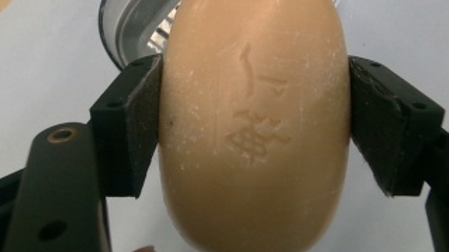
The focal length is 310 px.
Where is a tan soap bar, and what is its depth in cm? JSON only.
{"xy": [255, 109], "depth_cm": 8.3}
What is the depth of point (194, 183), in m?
0.085
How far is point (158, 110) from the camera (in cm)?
9.6
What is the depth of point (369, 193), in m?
0.178
